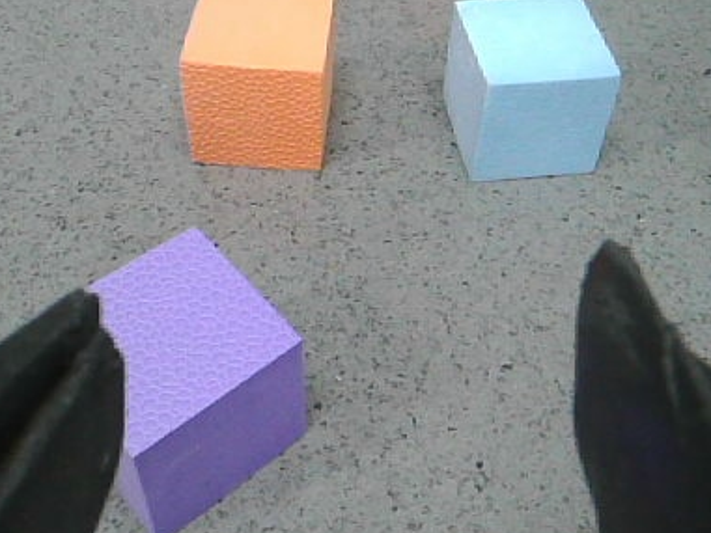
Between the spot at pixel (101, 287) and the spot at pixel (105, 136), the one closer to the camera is the spot at pixel (101, 287).
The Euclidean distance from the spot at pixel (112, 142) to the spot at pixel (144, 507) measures 18.9 centimetres.
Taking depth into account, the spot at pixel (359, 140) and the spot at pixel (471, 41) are 7.5 centimetres apart.
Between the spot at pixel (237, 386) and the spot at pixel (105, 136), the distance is 19.0 centimetres.
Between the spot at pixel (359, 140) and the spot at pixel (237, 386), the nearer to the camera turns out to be the spot at pixel (237, 386).
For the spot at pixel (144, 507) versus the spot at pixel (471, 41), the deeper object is the spot at pixel (471, 41).
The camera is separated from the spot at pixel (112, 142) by 41.9 centimetres.
